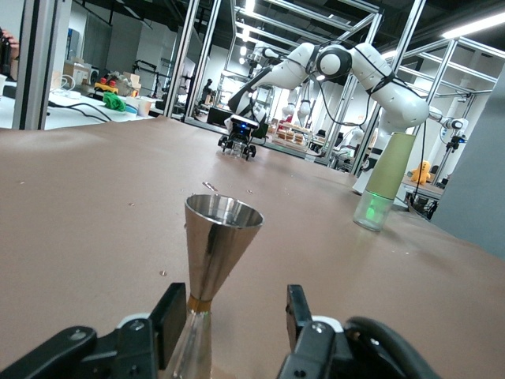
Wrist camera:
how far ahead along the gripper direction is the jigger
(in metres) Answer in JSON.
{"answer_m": 0.043}
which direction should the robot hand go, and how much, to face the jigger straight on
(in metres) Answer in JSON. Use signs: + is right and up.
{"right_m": -0.010, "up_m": 0.046}
